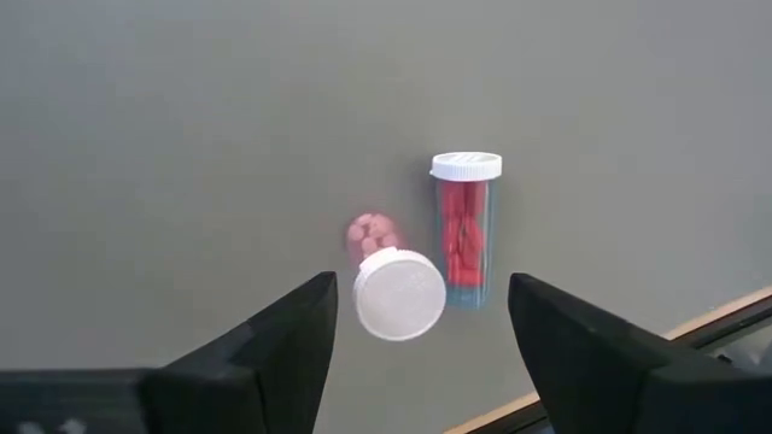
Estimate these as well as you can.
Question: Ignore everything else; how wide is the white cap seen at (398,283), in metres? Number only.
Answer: 0.027

